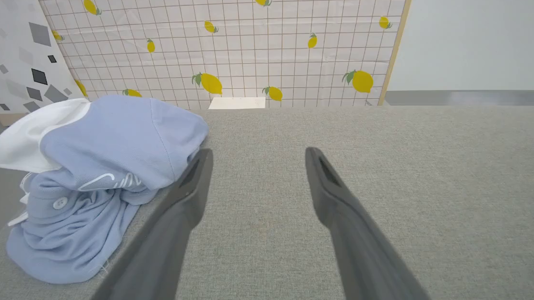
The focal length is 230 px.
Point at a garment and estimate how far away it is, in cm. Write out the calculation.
Location: (104, 150)
Endpoints: (7, 252), (138, 98)
Size in the image = √((138 − 7)² + (252 − 98)²) = 202 px
Real size ≈ 19.3 cm
Distance = focal length × real size ÷ size in the image = 230 × 19.3 ÷ 202 = 22.0 cm
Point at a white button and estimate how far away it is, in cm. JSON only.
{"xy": [57, 205], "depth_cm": 20.1}
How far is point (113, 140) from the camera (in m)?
0.23
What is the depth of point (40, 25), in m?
0.82
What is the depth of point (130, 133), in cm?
23.9
